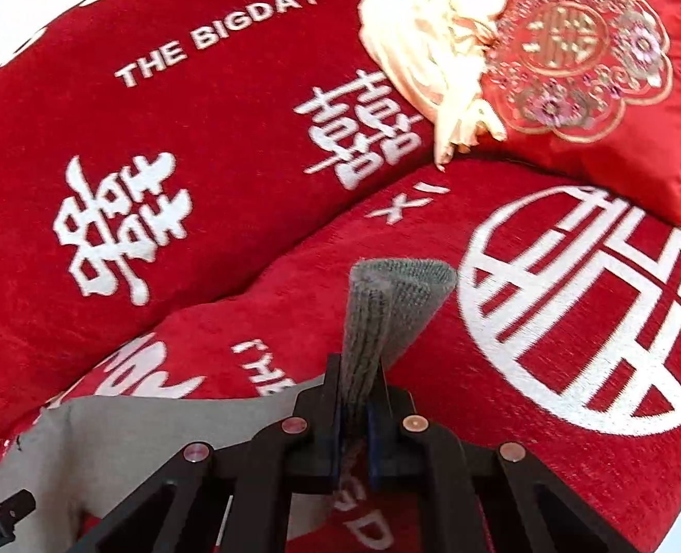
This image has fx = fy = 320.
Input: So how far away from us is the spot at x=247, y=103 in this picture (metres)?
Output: Maybe 0.352 metres.
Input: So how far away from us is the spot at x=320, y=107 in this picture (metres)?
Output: Maybe 0.372 metres.
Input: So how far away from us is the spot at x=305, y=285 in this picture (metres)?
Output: Maybe 0.351 metres.
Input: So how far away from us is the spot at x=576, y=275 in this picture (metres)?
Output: Maybe 0.205 metres.
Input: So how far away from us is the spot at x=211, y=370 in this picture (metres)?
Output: Maybe 0.293 metres.
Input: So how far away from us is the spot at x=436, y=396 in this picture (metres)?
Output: Maybe 0.193 metres.
